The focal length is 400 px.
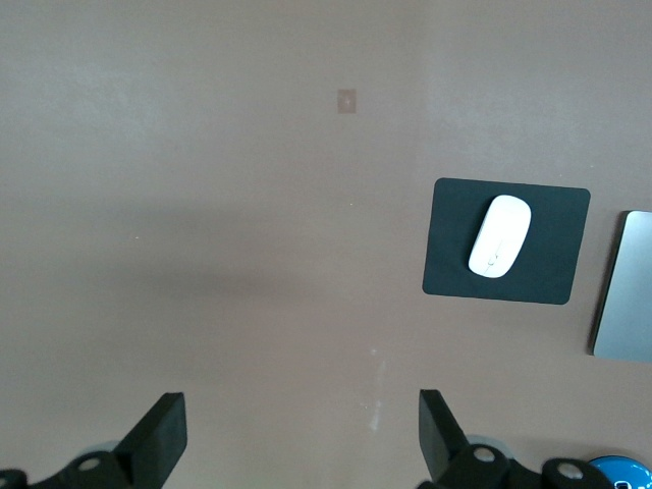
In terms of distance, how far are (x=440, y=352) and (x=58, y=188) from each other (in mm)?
590

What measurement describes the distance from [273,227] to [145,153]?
7.83 inches

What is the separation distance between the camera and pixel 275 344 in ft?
1.919

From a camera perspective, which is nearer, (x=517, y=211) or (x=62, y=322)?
(x=517, y=211)

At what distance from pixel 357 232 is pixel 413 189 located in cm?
9.4

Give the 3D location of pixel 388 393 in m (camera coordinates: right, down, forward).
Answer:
(0.090, 0.219, 0.596)

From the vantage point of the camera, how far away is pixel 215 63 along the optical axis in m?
0.501

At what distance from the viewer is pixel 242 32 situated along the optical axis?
0.491 meters

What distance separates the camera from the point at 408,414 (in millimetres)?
602

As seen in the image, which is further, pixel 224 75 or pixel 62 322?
pixel 62 322

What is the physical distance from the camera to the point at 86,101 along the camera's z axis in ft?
1.698

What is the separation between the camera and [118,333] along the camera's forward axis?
23.27 inches

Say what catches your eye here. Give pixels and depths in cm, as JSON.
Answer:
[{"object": "mouse", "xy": [499, 234], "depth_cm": 51.2}]

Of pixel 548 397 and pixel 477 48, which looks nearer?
pixel 477 48

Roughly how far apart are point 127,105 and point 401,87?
1.176ft

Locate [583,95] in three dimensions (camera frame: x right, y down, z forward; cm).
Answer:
(32.0, -19.4, 49.3)

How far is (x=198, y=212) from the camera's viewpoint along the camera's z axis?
21.45 inches

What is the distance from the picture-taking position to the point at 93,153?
532 millimetres
